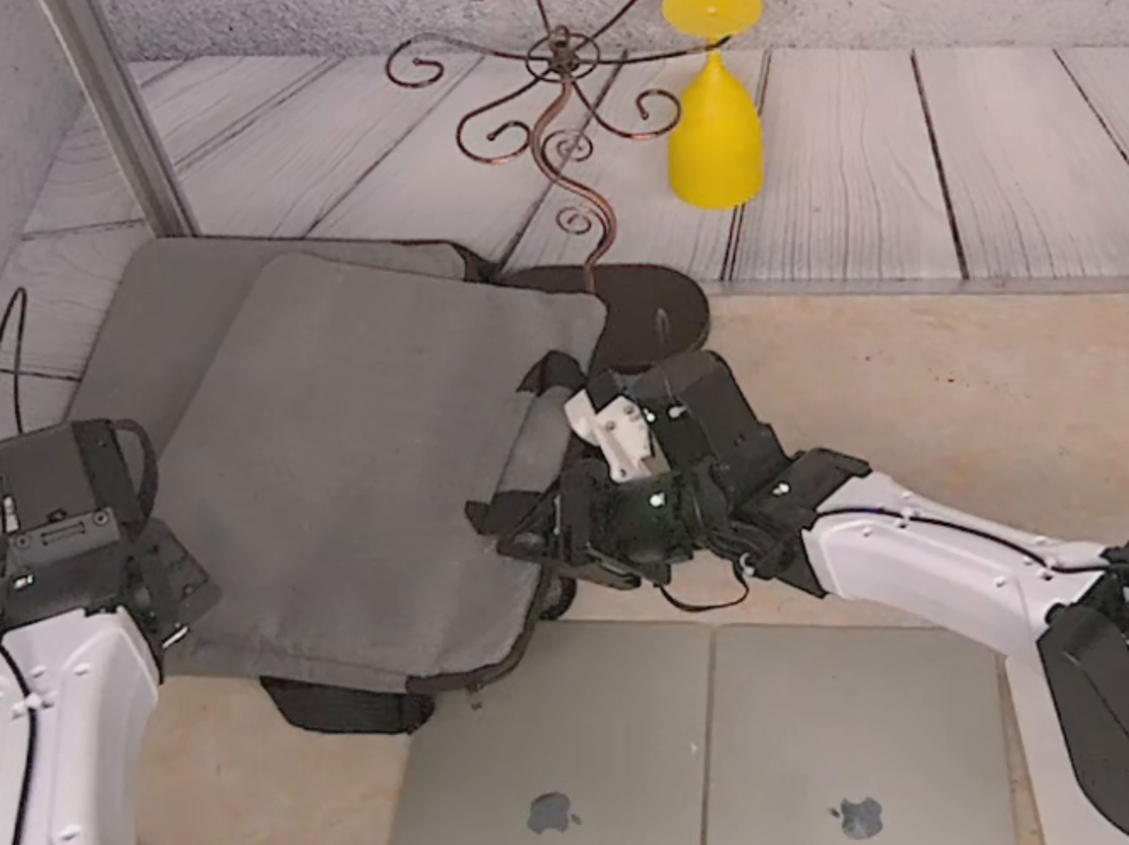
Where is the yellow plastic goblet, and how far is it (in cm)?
(713, 129), 101.0 cm
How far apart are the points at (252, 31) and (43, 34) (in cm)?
15.6
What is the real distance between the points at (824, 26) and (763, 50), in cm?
5.5
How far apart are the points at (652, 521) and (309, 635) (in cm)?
24.7
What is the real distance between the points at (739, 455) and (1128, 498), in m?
0.45
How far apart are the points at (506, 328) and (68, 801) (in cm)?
63.6
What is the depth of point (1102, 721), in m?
0.57
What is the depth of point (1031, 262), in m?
1.26
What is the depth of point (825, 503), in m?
0.74
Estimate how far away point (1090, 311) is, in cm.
122.5
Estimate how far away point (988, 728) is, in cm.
93.9
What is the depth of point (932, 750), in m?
0.93
